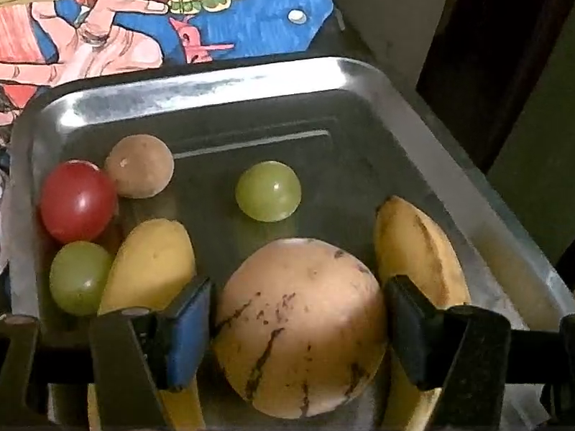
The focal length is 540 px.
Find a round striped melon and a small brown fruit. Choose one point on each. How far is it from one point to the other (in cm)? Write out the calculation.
Round striped melon: at (300, 326), depth ≈ 12.9 cm
Small brown fruit: at (139, 166), depth ≈ 21.0 cm
Offset in the image plane ≈ 7.6 cm
Depth offset = 21.0 − 12.9 = 8.1 cm
Straight-line distance = √(offset in the image plane² + depth offset²) = √(7.6² + 8.1²) = 11.1 cm
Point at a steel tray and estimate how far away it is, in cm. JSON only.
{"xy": [215, 93], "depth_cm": 27.6}
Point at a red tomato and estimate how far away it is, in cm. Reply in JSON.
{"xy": [76, 200], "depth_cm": 18.9}
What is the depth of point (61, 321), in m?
0.167
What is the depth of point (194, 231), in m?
0.213
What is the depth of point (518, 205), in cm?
84.9
